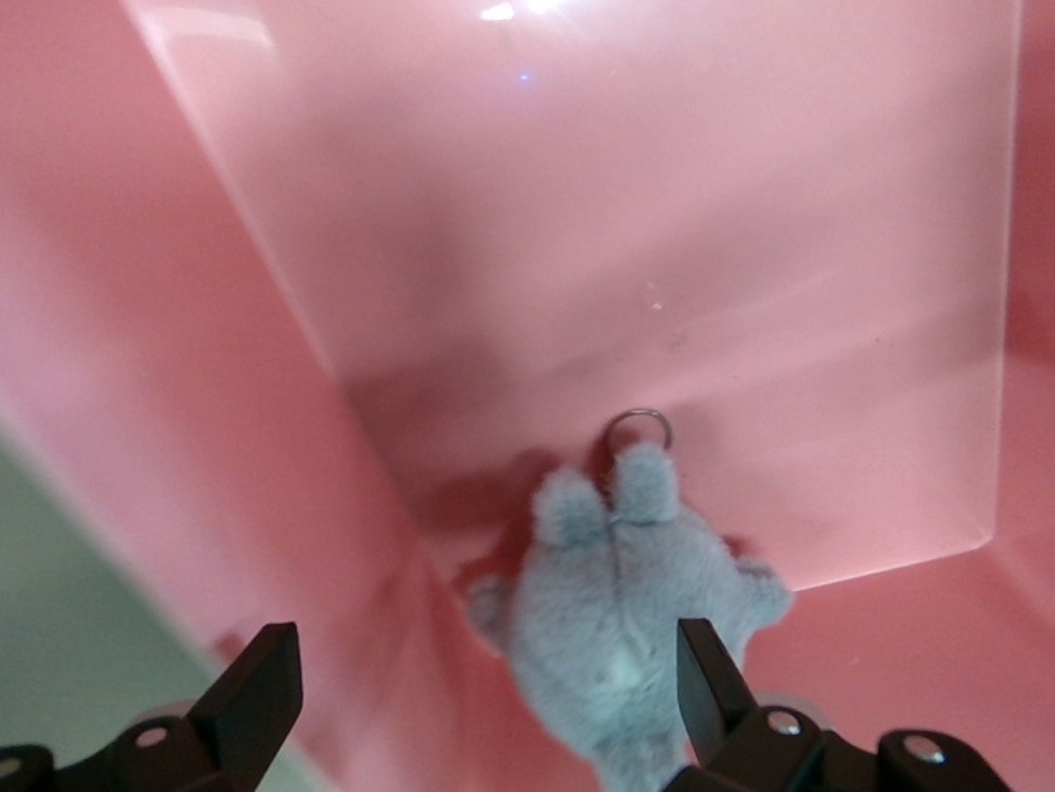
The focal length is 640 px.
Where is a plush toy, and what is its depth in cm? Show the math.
Location: (584, 627)
Endpoints: (529, 704), (711, 531)
Size in pixels = √((711 − 529)² + (704 − 531)²) = 251 px
Physical size ≈ 8.3 cm
Distance from the camera = focal length × physical size / size in pixels = 640 × 8.3 / 251 = 21.2 cm
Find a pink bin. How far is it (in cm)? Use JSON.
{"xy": [346, 263], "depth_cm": 19.6}
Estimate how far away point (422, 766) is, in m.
0.216
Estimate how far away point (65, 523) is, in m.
0.244
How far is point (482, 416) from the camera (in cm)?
22.5
